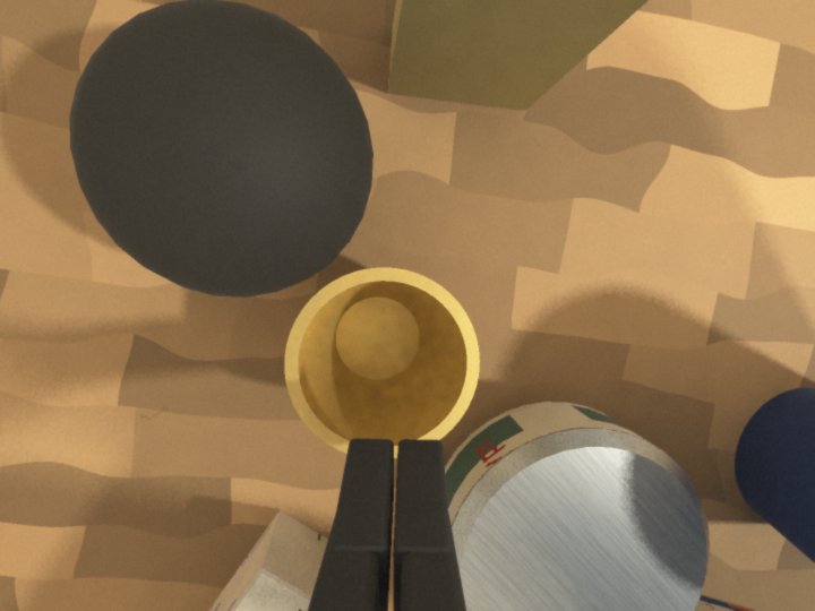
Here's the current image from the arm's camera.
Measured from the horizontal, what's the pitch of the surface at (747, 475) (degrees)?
82°
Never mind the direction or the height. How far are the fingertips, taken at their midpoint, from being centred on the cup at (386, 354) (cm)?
1.7 cm
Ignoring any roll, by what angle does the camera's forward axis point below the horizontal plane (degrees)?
82°
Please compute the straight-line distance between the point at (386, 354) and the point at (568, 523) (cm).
7.6 cm
